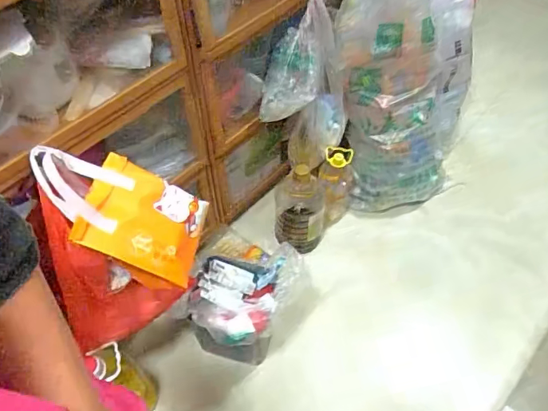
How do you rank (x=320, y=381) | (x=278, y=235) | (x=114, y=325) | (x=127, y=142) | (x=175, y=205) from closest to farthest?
(x=175, y=205) → (x=114, y=325) → (x=127, y=142) → (x=320, y=381) → (x=278, y=235)

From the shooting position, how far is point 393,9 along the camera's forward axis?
4.274 ft

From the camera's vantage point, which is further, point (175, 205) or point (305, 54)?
point (305, 54)

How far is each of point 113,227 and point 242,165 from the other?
753mm

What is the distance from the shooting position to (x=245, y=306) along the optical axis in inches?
46.56

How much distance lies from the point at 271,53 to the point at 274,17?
0.337ft

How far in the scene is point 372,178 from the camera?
1.575 meters

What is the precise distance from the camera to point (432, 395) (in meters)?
1.640

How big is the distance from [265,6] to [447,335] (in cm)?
124.8

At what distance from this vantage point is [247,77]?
1322mm

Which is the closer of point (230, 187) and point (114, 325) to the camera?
point (114, 325)

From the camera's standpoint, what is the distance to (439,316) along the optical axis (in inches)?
65.06

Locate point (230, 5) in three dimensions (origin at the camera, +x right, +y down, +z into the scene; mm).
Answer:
(-104, -479, 1085)

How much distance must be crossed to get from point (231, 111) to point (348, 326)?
79.4 cm

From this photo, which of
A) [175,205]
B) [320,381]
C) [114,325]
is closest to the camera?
[175,205]

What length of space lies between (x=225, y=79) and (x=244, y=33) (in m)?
0.234

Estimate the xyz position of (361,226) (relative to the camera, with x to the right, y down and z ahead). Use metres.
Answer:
(0.312, 0.073, 1.663)

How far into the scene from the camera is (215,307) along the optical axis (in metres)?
1.174

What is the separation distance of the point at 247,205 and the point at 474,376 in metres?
0.969

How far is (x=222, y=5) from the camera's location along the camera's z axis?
3.481 feet

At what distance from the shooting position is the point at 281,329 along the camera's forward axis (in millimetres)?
1442

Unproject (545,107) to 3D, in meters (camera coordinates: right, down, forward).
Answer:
(1.088, -0.395, 1.869)
